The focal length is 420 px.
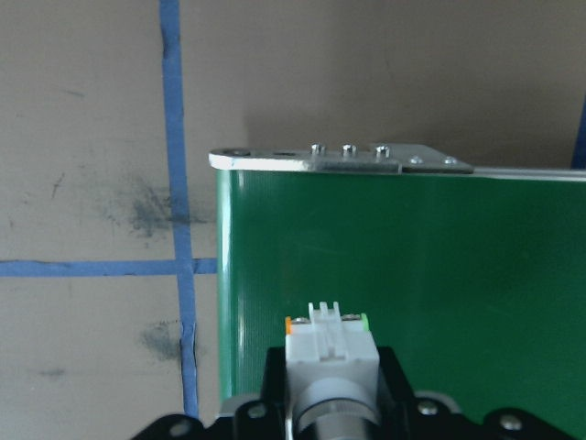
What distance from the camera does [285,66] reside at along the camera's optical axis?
0.235 meters

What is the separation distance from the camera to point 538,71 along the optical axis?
0.243 meters

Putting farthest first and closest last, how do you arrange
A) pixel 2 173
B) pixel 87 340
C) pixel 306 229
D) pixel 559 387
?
pixel 87 340
pixel 2 173
pixel 559 387
pixel 306 229

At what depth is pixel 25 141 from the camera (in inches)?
9.41

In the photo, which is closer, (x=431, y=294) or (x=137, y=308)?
(x=431, y=294)

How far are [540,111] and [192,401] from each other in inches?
11.53

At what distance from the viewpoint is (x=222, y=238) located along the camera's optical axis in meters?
0.190

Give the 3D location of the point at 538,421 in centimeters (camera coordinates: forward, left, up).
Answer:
(10.3, -5.9, -5.0)

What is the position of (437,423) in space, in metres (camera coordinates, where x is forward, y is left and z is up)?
(0.107, -0.035, -0.052)

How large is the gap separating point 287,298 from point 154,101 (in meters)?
0.133

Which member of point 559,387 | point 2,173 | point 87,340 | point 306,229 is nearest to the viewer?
point 306,229

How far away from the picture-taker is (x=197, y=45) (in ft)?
0.753

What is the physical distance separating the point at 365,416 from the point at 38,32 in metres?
0.243

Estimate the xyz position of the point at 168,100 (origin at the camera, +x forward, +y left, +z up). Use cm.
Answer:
(23.7, 7.3, 6.5)

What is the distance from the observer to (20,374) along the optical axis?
282 mm

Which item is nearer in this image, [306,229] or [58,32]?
[306,229]

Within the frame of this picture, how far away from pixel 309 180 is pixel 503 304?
0.114 metres

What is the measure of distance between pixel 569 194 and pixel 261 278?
144 millimetres

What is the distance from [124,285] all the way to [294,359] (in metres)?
0.170

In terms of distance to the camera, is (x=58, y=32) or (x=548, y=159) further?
(x=548, y=159)

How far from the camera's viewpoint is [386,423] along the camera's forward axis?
13.3cm

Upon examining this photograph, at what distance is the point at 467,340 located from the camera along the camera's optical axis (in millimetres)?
209

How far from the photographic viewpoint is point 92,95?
23.4 cm
